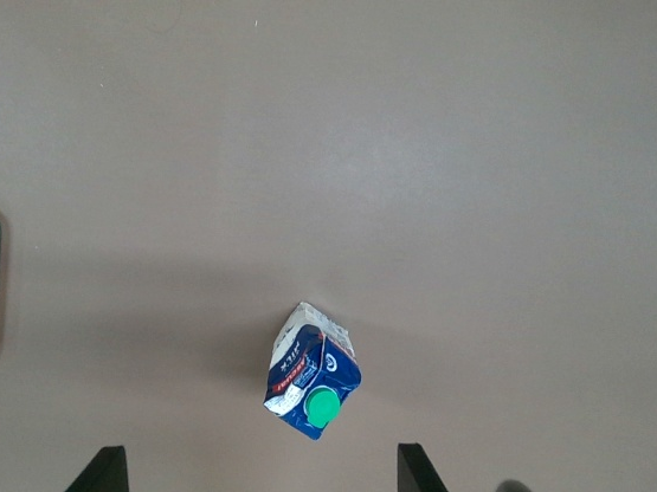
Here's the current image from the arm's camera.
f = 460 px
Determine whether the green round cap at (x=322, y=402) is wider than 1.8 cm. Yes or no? Yes
